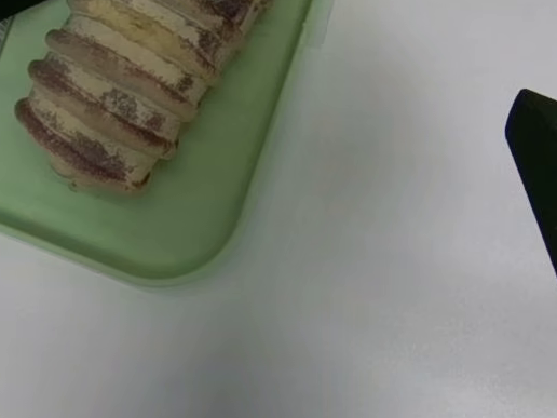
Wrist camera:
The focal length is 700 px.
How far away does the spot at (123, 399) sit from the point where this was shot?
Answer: 27.0cm
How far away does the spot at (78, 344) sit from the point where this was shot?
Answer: 27.3cm
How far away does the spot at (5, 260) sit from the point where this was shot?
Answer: 27.9cm
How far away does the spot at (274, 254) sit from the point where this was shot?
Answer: 27.1cm
